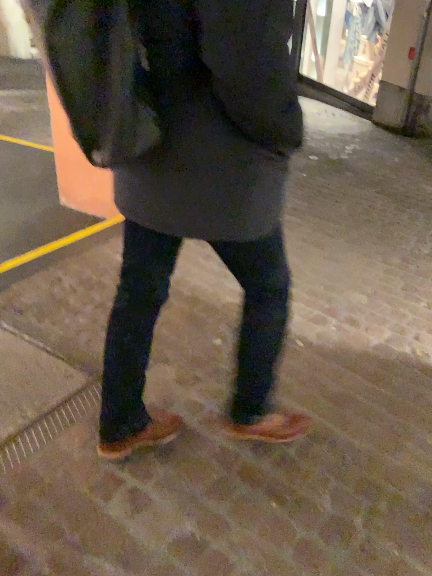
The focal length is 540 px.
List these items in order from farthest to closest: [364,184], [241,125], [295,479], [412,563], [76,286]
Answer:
1. [364,184]
2. [76,286]
3. [295,479]
4. [412,563]
5. [241,125]

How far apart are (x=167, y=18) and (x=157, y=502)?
4.02 feet

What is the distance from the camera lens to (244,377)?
166 centimetres

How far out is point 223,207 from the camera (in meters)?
1.17

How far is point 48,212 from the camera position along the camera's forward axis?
11.8 ft

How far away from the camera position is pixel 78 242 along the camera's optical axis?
9.52ft

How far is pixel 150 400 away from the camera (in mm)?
1884

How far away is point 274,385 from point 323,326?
504 mm

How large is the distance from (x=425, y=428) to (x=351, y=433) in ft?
0.92

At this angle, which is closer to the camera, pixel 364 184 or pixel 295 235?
pixel 295 235

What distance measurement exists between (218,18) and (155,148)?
1.02ft

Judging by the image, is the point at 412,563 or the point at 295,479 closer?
the point at 412,563

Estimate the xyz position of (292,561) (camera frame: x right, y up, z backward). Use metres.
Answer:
(0.20, -0.70, -1.41)

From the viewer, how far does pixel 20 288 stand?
97.8 inches

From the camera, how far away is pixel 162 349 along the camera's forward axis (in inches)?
85.6

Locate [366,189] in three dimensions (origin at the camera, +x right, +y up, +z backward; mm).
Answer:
(1189, 779, -4265)

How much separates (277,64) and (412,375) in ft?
5.25

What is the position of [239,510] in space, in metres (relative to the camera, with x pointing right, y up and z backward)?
(0.07, -0.62, -1.53)

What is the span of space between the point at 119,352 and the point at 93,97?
747mm

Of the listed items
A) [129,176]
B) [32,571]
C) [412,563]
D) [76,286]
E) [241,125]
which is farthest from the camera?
[76,286]

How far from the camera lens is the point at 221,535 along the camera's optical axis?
4.76ft

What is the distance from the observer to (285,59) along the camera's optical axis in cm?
92

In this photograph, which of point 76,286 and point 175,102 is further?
point 76,286
